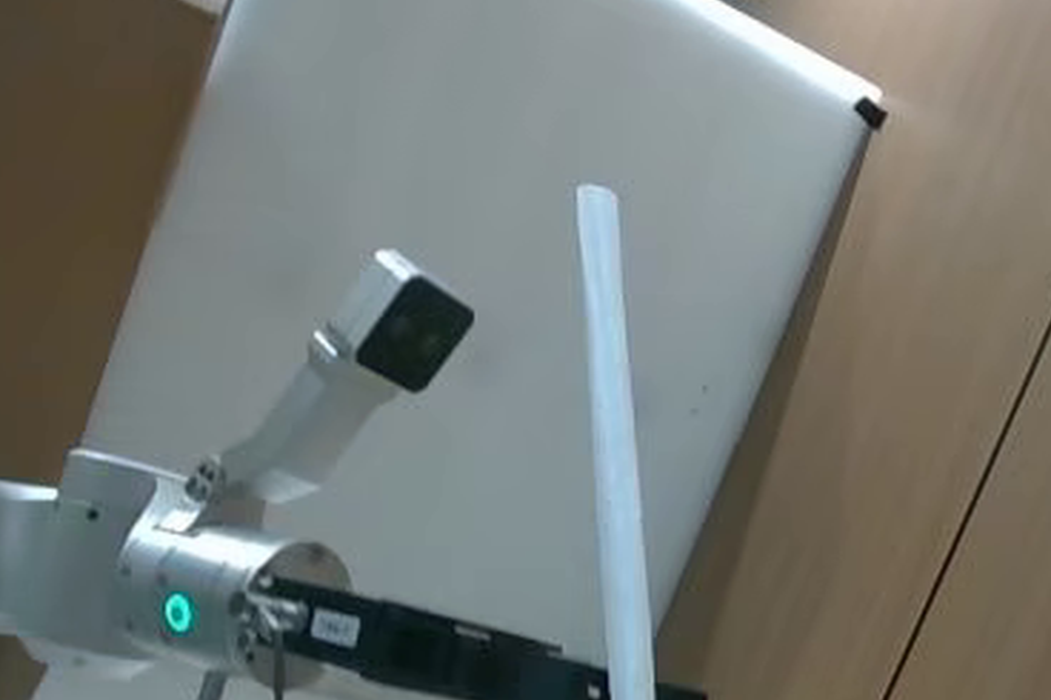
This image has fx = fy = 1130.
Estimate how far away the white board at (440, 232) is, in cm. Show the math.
Real size: about 49.7 cm
Edges: (193, 128), (764, 369)
Size in the image = sqrt((764 - 193)^2 + (369 - 128)^2) = 620 px
Distance from the camera = focal length * real size / size in the image = 1130 * 49.7 / 620 = 90.6 cm
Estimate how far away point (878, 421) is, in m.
0.803
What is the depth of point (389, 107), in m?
0.847
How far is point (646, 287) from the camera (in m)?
0.933
